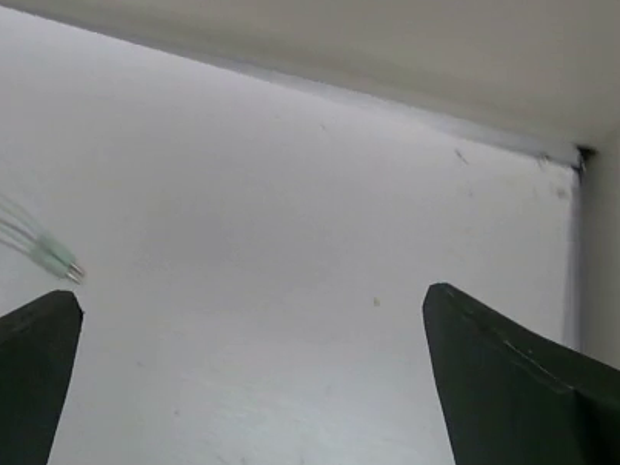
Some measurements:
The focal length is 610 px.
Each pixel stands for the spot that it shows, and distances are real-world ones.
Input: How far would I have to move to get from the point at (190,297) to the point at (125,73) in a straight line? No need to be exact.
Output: Around 24 cm, point to point.
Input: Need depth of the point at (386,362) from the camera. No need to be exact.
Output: About 49 cm.
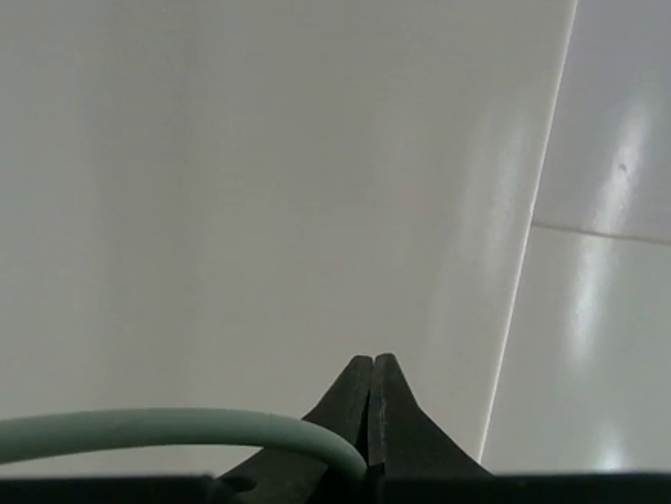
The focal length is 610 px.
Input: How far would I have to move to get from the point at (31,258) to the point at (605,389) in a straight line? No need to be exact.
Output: Around 46 cm, point to point.
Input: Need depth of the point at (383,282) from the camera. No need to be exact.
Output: About 48 cm.
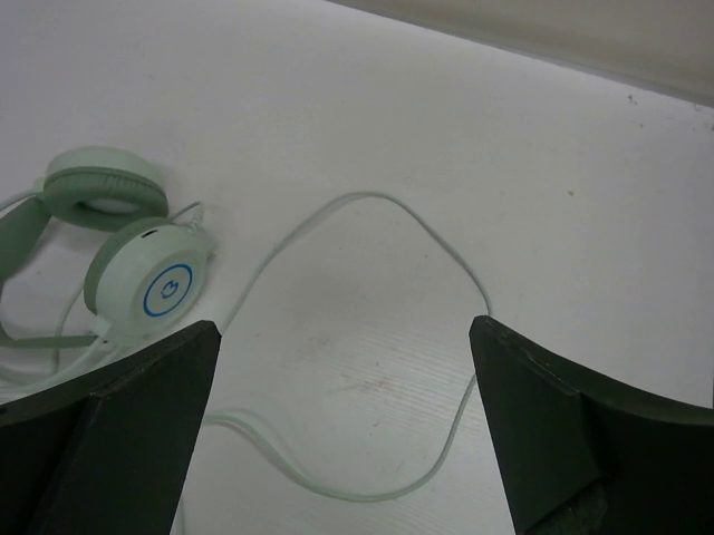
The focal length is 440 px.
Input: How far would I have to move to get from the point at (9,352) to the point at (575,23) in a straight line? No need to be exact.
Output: Around 71 cm, point to point.
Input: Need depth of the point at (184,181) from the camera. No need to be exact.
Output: About 47 cm.
